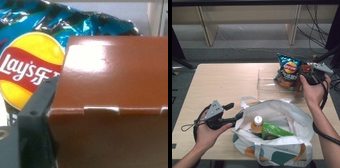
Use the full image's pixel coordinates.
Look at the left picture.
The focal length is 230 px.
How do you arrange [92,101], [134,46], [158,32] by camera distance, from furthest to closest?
[158,32], [134,46], [92,101]

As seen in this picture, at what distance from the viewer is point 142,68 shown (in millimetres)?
81

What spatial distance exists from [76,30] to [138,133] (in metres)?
0.09

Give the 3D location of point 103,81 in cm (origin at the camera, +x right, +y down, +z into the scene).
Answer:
(0.7, -0.1, 7.6)

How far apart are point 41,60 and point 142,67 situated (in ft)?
0.29

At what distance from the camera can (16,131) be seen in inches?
2.88

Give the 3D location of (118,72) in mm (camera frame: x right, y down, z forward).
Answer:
(12, -4, 80)

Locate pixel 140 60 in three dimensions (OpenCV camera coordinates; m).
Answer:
(0.022, -0.009, 0.085)

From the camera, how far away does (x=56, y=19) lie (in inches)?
5.98

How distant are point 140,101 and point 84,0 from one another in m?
1.54

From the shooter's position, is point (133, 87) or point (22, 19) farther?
point (22, 19)

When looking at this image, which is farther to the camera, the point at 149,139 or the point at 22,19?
the point at 22,19

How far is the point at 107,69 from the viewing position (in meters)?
0.08

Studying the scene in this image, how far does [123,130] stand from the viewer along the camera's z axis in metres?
0.07

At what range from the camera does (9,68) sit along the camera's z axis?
0.16m

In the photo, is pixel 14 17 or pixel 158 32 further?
pixel 158 32

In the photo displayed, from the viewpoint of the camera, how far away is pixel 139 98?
6.9 cm

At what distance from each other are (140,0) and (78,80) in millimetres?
1516

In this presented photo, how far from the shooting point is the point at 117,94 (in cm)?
7.1

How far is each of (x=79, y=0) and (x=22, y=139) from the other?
1.54 metres

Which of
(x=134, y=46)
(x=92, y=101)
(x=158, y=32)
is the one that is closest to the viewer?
(x=92, y=101)

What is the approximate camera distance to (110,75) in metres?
0.08
